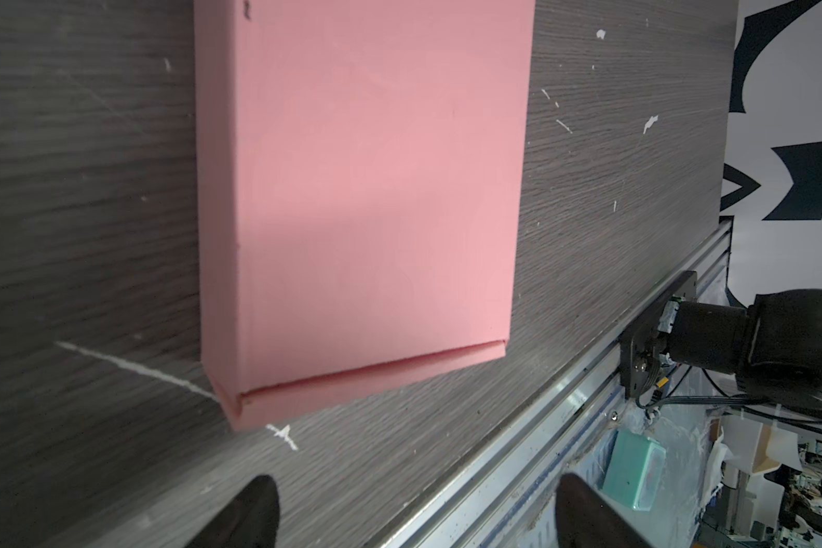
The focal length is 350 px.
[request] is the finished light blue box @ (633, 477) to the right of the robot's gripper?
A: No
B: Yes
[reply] B
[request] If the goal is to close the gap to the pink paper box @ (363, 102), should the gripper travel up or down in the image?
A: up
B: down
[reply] A
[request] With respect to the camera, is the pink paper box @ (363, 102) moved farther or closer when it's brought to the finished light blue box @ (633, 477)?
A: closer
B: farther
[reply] B
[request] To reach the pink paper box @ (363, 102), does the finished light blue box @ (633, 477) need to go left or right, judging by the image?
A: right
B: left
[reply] B
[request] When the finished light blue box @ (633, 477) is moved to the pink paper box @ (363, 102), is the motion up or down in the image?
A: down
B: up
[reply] B
